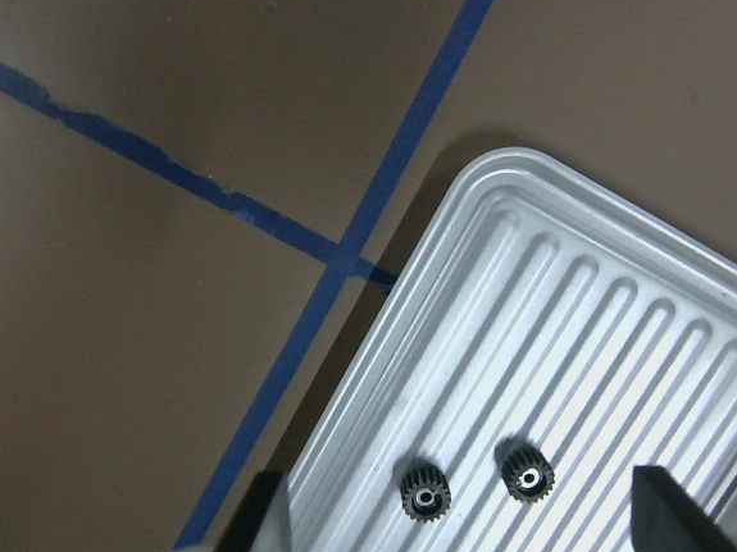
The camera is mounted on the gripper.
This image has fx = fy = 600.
### The gear @ 426,491 — how wide is it in reality in cm? Digits only.
2.0

### How far is the gear @ 426,491 from me, looking through this camera in cm? Digits only.
25.8

